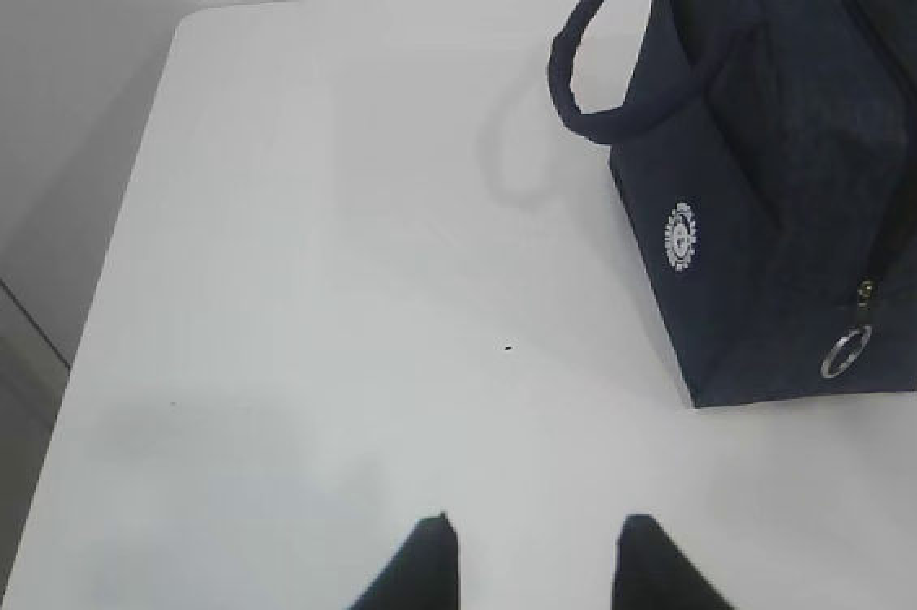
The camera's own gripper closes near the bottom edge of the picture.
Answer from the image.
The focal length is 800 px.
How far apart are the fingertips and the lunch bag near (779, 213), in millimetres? 231
